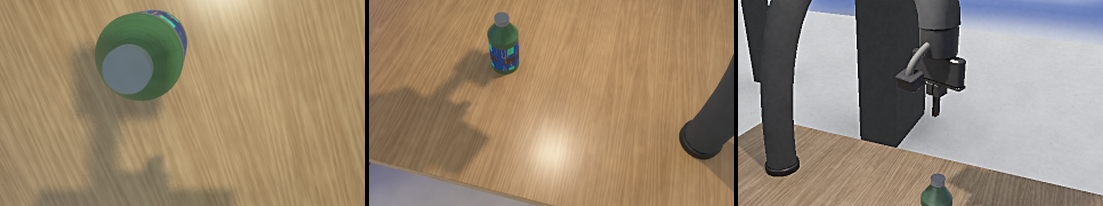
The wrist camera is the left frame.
Looking through the camera, the bottle at (140, 57) is about 8.0 inches away.
In camera coordinates, pixel (263, 104) has a depth of 14.5 inches.
A straight line from the bottle at (140, 57) to pixel (94, 19) would be 6.8 inches long.
The camera is separated from pixel (94, 19) by 13.7 inches.
Pixel (36, 118) and pixel (117, 19) are 8.0 inches apart.
Of pixel (285, 48) and pixel (117, 19), the one in front from the camera's view is pixel (117, 19).
The photo places pixel (45, 53) at a depth of 14.3 inches.
